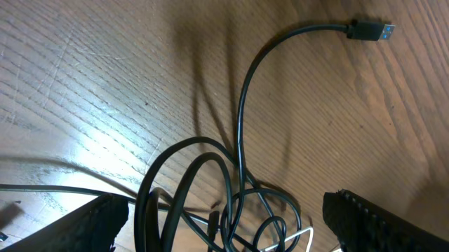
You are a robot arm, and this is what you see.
- How wide does the black USB plug seen at (x=363, y=31) measure?
- It's about 0.014m across.
- Give me the range from the camera to the black USB plug seen at (x=363, y=31).
- 0.187m, roughly.
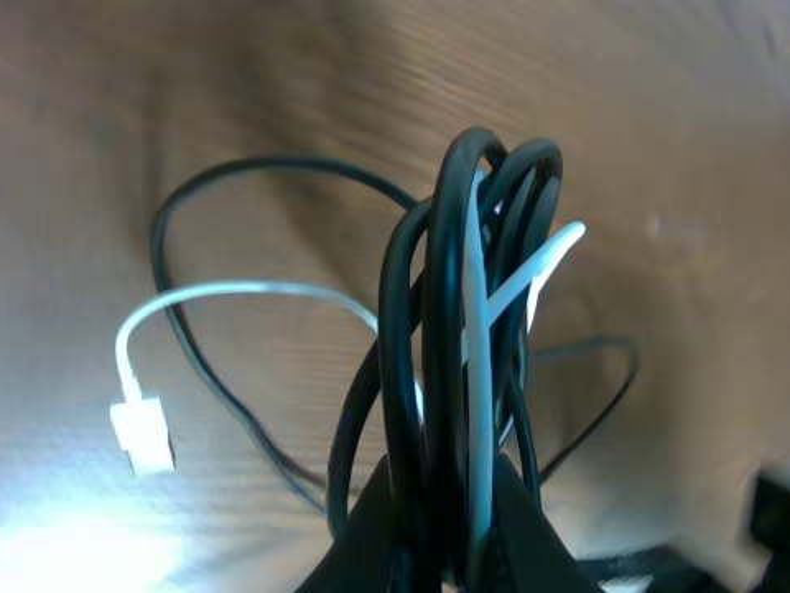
- Give me the range from the camera to the small white plug seen at (x=139, y=420).
- 0.244m, roughly.
